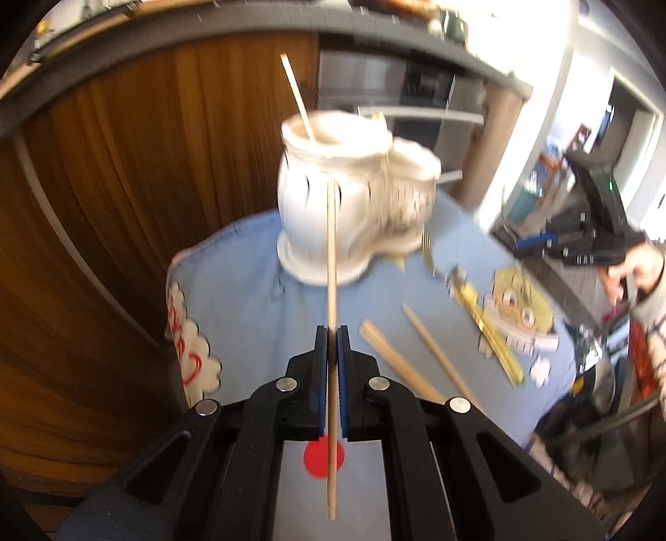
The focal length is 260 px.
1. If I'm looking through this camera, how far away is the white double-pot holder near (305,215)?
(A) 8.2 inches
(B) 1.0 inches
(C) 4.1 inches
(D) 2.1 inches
A
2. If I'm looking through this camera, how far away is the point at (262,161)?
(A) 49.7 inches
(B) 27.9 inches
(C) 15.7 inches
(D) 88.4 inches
C
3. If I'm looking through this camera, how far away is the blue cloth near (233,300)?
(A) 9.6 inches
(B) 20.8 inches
A
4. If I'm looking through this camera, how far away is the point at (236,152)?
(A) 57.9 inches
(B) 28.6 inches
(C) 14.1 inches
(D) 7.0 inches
C
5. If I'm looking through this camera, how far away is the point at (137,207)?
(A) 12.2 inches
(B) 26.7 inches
A
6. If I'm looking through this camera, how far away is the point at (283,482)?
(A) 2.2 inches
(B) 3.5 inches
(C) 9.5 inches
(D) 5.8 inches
D
